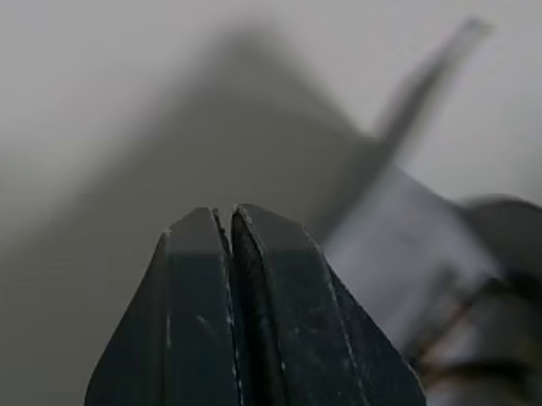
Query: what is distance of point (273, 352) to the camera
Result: 6.7 cm
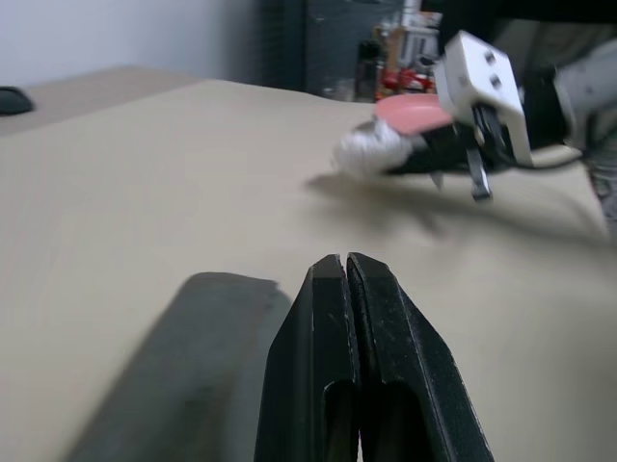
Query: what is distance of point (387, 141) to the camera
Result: 29.0 cm
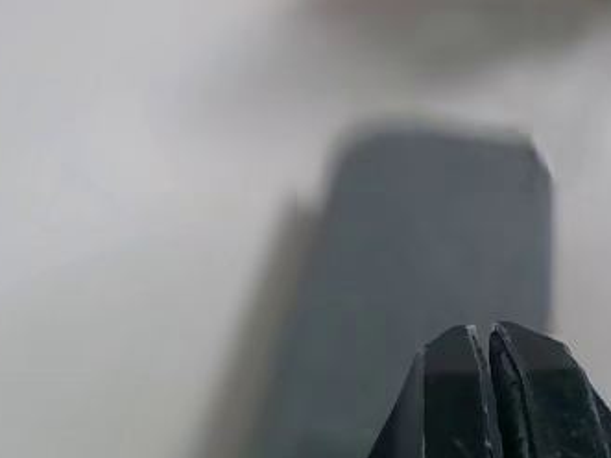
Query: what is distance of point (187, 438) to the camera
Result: 16.6 cm
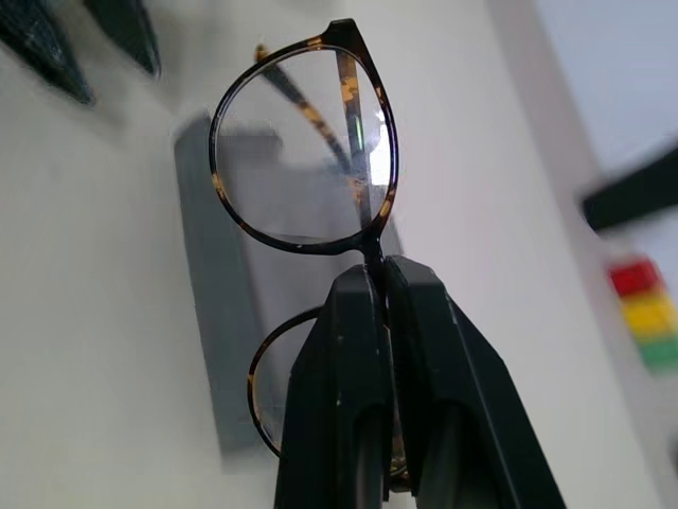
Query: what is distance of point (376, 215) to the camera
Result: 10.6 cm
